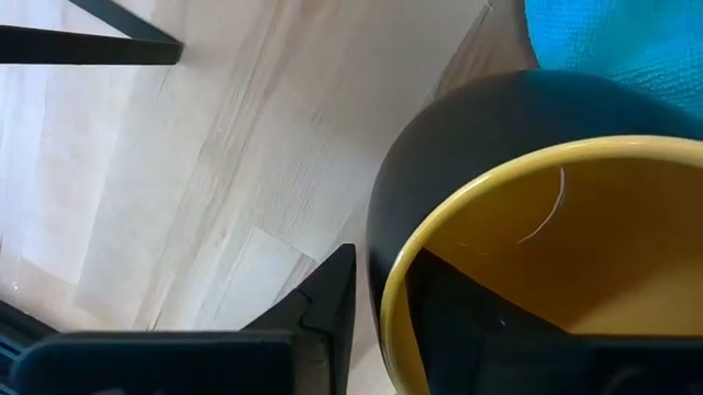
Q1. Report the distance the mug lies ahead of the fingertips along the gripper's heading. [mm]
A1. About 58 millimeters.

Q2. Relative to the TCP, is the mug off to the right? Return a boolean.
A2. True

